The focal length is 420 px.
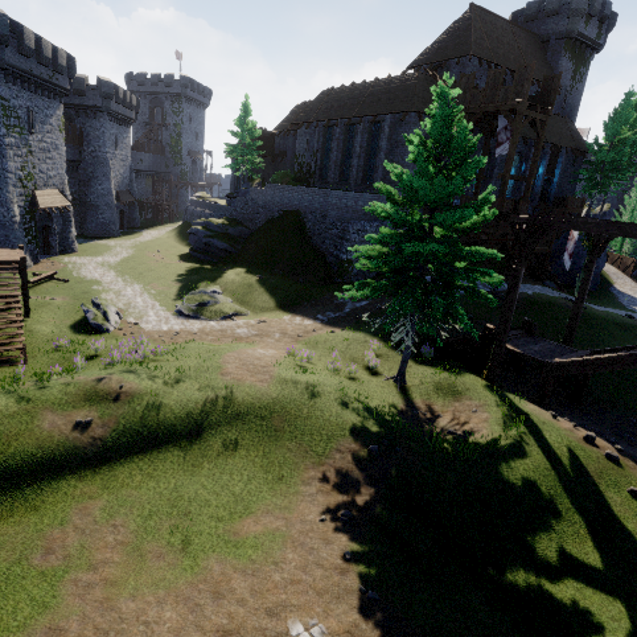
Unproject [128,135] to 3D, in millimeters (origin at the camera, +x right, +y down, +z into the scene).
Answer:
(-25201, -24259, 52646)

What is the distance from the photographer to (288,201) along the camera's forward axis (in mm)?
36702

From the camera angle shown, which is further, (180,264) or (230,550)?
(180,264)

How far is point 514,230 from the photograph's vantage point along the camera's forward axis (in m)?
16.2

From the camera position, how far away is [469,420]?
15211 mm

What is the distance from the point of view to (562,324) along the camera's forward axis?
2743 cm

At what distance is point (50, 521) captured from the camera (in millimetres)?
9688

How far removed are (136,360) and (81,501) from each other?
5.98m

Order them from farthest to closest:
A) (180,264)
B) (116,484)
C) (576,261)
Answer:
(576,261)
(180,264)
(116,484)

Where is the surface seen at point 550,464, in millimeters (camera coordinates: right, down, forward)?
(6519, 4126, 13010)

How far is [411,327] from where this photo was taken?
1706 cm

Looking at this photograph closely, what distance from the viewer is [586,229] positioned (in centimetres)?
1441

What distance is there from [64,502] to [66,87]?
37.6 meters

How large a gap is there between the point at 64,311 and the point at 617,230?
2518 cm

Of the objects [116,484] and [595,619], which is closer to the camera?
[595,619]

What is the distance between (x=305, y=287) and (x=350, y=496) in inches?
745

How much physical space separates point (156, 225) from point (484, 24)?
149ft

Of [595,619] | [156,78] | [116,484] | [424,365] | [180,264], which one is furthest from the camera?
[156,78]

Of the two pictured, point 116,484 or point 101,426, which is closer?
point 116,484

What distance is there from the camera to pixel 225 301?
2657cm

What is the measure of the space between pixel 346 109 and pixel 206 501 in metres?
34.6

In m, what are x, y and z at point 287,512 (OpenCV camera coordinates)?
(-0.86, 4.94, 11.07)

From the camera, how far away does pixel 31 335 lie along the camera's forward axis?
1871cm
